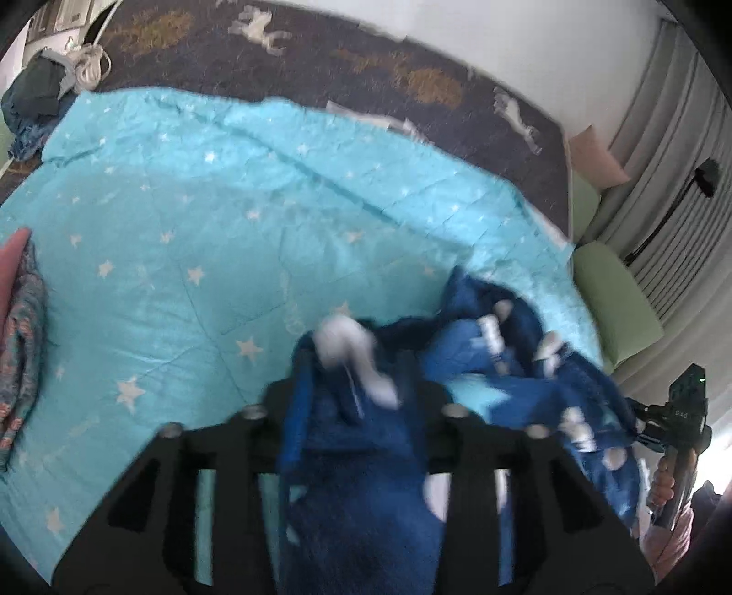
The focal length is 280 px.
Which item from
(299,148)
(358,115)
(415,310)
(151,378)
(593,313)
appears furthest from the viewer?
(593,313)

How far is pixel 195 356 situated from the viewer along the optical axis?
180mm

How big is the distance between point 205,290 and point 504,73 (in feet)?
4.351

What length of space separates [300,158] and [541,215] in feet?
2.600

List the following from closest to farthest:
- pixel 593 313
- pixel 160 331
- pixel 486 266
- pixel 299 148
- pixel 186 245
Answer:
pixel 160 331 → pixel 186 245 → pixel 486 266 → pixel 299 148 → pixel 593 313

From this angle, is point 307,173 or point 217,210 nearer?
point 217,210

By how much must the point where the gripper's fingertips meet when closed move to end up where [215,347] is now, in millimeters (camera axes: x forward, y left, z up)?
(59, 104, -7)

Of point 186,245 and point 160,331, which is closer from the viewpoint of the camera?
point 160,331

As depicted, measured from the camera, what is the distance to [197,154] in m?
0.477

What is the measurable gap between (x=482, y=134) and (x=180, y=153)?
2.880 ft

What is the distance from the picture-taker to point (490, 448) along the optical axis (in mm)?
62

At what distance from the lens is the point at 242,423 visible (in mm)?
75

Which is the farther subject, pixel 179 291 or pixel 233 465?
pixel 179 291

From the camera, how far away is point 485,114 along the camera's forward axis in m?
0.778

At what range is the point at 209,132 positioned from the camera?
19.97 inches

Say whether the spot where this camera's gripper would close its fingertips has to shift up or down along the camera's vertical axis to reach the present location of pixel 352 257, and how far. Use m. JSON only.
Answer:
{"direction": "up", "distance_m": 0.072}

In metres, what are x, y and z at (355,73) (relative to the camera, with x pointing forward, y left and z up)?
(0.679, 0.000, 0.668)

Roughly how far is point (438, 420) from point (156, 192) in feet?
1.443

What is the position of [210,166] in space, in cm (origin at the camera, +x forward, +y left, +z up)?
(47.5, 29.1, 25.0)

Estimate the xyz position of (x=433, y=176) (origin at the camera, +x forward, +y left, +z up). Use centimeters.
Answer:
(64.4, -19.6, 28.3)

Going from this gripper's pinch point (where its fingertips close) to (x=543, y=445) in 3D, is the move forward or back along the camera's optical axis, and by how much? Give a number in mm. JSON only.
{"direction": "back", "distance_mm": 73}

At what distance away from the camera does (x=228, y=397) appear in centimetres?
16.8

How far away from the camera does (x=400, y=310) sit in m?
0.291

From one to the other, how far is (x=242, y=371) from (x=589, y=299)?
3.850 ft

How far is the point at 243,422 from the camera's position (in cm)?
7.6

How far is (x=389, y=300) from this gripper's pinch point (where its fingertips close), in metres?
0.171

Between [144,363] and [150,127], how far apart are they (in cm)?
64.2
